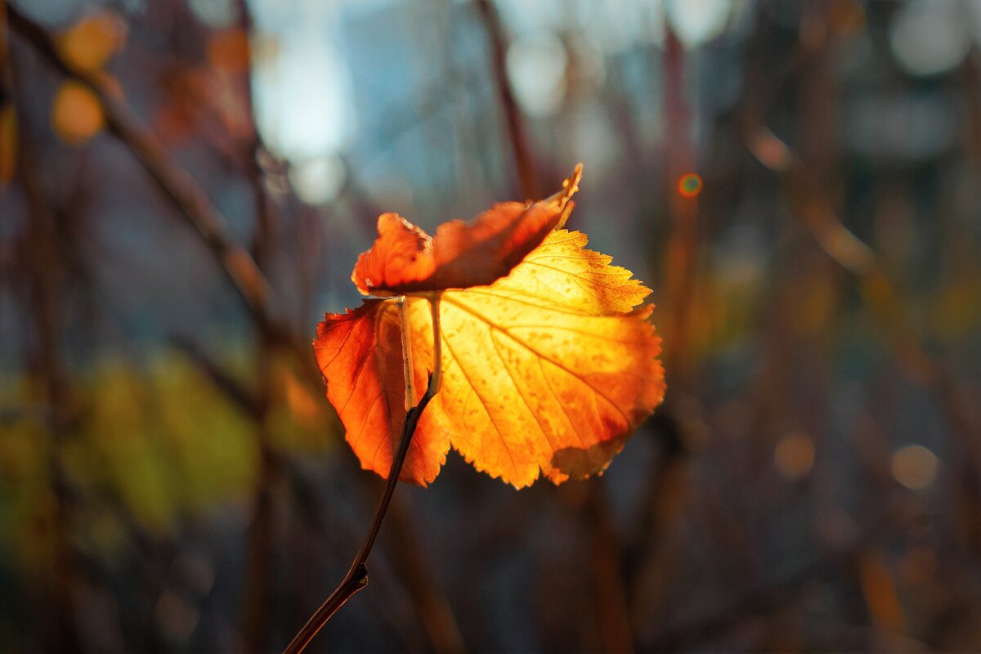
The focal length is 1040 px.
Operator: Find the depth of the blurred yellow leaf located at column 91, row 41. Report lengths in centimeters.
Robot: The blurred yellow leaf located at column 91, row 41 is at a depth of 44.2 centimetres.
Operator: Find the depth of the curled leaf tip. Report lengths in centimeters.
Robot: The curled leaf tip is at a depth of 13.6 centimetres.
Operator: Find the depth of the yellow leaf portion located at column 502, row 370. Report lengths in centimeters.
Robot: The yellow leaf portion located at column 502, row 370 is at a depth of 16.4 centimetres.
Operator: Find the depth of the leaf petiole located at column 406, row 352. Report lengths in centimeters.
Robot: The leaf petiole located at column 406, row 352 is at a depth of 14.7 centimetres.
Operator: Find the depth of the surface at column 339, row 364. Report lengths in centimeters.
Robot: The surface at column 339, row 364 is at a depth of 15.8 centimetres.
